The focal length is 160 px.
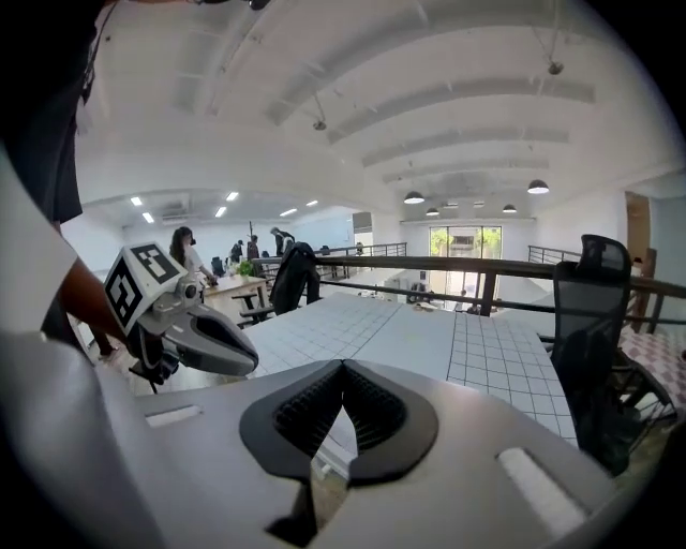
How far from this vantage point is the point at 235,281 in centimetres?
195.3

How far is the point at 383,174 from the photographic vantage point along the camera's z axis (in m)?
4.309

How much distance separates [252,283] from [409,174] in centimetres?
480.0

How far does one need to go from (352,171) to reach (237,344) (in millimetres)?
4673

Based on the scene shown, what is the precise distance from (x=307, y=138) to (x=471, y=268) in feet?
12.204

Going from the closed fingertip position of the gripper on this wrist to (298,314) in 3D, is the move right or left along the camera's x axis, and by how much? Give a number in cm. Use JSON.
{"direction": "left", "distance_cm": 23.6}

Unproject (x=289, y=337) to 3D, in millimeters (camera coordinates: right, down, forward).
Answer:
(-222, 248, 629)

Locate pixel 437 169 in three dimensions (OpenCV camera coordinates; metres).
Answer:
(2.563, -2.922, 3.569)

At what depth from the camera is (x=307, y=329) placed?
2.250 ft

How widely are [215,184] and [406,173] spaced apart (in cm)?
459.3

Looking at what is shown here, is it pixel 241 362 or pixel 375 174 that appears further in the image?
pixel 375 174

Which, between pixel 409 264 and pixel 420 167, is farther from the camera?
pixel 420 167

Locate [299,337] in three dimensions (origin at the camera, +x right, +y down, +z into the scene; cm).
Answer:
(-18.0, 24.6, 63.0)

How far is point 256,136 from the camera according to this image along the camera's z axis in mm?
2067

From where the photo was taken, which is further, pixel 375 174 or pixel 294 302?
pixel 375 174

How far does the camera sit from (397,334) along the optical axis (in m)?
0.603

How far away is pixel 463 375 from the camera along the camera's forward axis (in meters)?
0.344

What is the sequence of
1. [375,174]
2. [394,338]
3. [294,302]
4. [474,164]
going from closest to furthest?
1. [394,338]
2. [294,302]
3. [474,164]
4. [375,174]

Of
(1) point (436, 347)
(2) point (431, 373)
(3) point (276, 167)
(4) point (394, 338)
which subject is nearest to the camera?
(2) point (431, 373)

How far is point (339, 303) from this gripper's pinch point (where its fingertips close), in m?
0.869

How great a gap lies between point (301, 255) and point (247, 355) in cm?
112.6

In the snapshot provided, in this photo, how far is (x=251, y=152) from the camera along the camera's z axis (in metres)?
2.103

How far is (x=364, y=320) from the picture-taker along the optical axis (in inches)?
29.36

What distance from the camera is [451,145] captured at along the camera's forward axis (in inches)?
101.87

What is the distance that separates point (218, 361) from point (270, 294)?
4.536ft

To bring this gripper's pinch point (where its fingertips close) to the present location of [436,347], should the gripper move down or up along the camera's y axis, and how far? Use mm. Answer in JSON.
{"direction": "down", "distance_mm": 189}

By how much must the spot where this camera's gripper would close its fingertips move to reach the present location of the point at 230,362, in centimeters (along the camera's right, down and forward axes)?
(-10.4, 3.2, 2.4)
